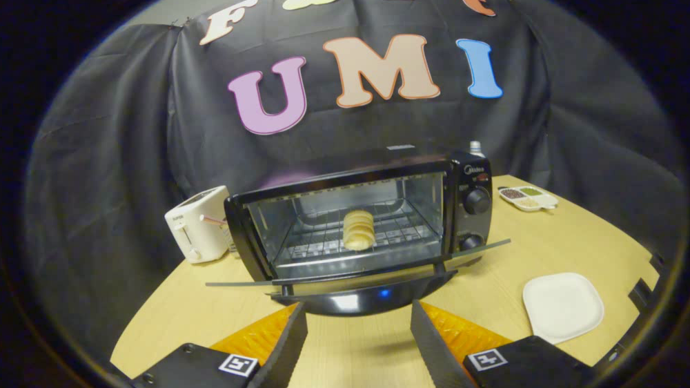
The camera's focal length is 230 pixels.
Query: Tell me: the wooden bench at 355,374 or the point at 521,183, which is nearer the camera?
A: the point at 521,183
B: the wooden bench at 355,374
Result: B
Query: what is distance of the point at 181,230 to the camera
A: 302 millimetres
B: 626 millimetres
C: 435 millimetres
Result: C
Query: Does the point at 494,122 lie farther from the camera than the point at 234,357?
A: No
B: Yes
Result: B
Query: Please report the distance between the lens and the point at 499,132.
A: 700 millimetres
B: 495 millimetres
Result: A
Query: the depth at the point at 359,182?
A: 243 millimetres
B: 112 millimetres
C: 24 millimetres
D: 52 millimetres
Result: A
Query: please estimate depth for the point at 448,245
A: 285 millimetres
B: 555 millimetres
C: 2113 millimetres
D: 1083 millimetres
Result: A
